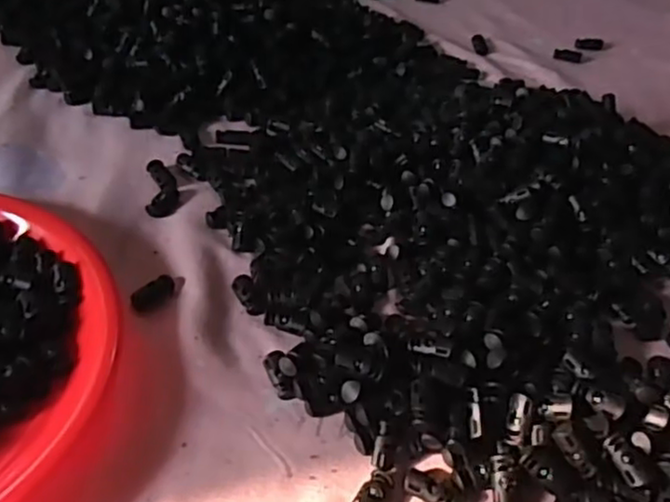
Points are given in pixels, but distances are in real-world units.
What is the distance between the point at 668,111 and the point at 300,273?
1.379 ft

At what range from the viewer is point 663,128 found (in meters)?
0.619

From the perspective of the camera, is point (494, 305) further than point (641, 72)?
No

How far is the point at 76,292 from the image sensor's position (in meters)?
0.389

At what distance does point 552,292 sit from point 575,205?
0.244ft

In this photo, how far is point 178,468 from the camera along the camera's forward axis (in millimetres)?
344

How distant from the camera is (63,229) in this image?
42.4 centimetres

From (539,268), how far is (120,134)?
332mm

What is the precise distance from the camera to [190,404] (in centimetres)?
36.9

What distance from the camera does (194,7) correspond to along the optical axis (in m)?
0.564

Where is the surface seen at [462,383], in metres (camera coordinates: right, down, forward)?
(0.068, 0.071, 0.368)

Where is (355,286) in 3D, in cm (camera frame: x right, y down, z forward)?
(1.2, 2.3, 43.7)

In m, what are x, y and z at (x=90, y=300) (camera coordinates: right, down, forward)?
(-0.142, 0.029, 0.387)

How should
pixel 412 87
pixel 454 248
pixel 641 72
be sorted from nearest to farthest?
pixel 454 248 → pixel 412 87 → pixel 641 72

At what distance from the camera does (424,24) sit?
70.3 centimetres

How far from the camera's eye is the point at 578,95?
543 millimetres

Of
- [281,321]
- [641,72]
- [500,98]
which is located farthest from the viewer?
[641,72]

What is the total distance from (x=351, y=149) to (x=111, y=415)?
0.253m

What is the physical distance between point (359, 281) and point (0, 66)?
0.378m

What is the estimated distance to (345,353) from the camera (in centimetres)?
37.3

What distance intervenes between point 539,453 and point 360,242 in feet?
0.597

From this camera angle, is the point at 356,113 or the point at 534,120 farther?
the point at 356,113

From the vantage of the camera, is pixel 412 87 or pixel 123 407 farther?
pixel 412 87
